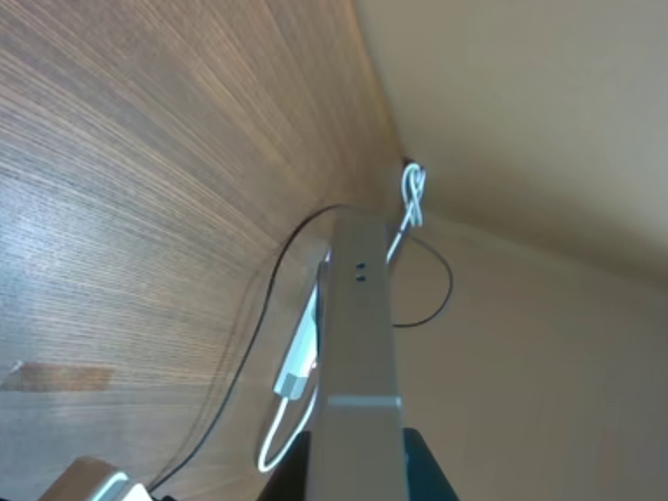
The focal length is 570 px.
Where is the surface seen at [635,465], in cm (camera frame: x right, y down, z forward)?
(52.6, 37.4, 95.2)

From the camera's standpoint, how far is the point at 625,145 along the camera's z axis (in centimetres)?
60.5

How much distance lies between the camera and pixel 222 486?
65.0cm

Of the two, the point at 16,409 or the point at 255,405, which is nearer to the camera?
the point at 16,409

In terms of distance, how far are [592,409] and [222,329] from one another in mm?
760

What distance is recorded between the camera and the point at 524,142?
692mm

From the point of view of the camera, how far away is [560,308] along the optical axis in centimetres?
103.0

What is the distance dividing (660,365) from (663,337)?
0.165ft

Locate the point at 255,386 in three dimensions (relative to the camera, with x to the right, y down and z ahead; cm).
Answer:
(-8.8, 15.4, 64.3)

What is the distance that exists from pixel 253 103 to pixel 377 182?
397mm

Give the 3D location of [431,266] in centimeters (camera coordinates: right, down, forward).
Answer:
(19.2, 3.1, 110.1)

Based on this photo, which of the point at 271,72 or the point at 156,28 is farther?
the point at 271,72

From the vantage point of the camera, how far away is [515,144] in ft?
2.317

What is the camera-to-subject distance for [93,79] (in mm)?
292

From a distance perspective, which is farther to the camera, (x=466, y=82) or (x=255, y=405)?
(x=255, y=405)

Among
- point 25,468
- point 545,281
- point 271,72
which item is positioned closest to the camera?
point 25,468

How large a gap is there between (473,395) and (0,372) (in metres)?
0.876

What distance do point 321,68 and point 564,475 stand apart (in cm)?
83.1

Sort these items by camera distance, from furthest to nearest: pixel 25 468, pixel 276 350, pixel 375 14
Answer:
pixel 276 350
pixel 375 14
pixel 25 468

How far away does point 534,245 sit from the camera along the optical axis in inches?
41.71

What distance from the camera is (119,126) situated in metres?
0.318

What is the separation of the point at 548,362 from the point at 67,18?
3.160ft

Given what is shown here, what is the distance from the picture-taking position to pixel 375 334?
0.312ft
